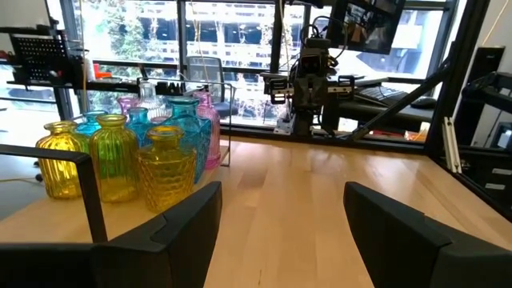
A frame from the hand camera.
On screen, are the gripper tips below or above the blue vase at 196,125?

Below

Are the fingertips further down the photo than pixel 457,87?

Yes

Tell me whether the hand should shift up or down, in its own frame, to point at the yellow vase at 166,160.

Down

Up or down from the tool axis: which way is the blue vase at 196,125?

Down

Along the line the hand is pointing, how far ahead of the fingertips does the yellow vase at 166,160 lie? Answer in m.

About 0.197 m

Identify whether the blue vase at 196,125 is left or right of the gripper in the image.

Left

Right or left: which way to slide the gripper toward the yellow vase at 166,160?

Left

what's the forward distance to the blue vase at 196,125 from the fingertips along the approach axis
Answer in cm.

About 26.5 cm

